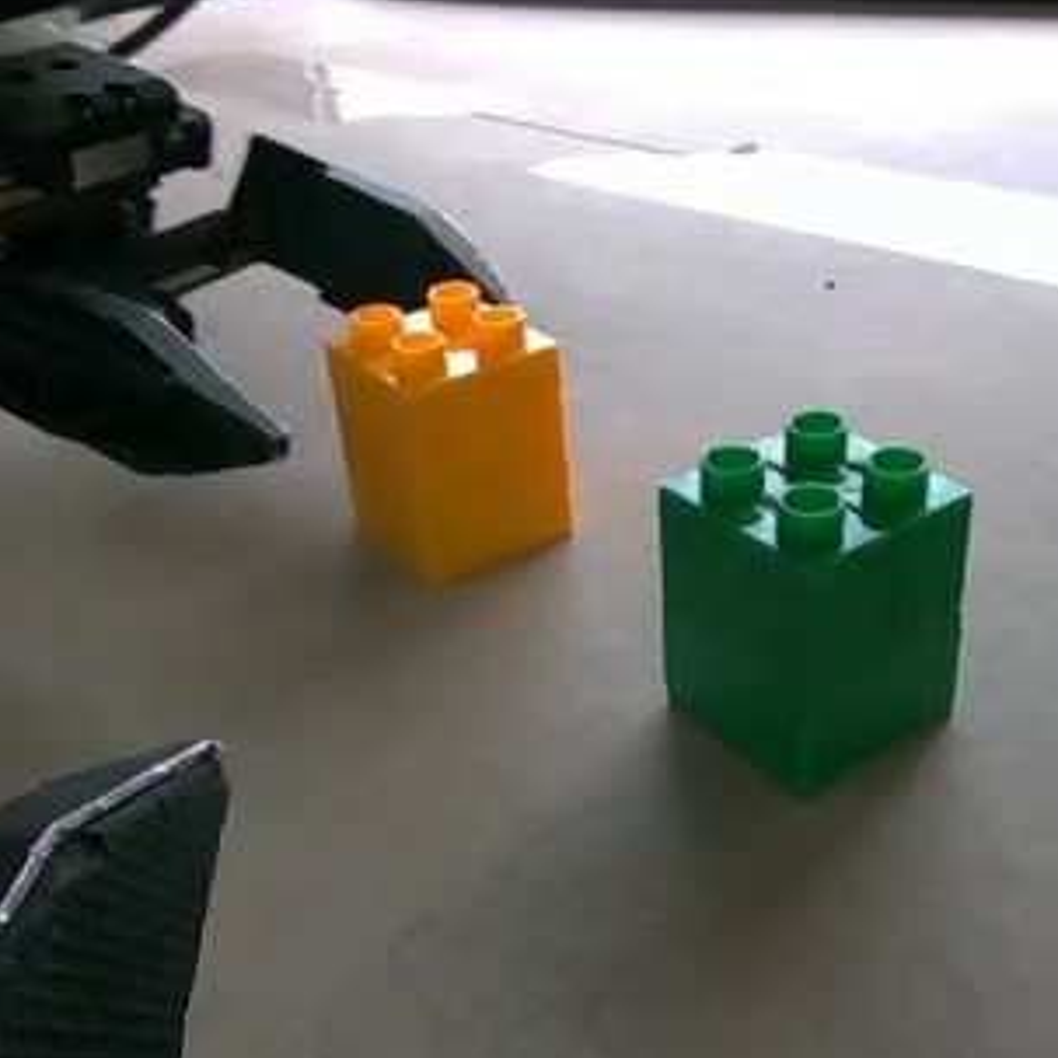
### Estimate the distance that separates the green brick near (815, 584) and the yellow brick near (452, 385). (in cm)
8.3cm.

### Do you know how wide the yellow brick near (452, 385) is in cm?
4.1cm.

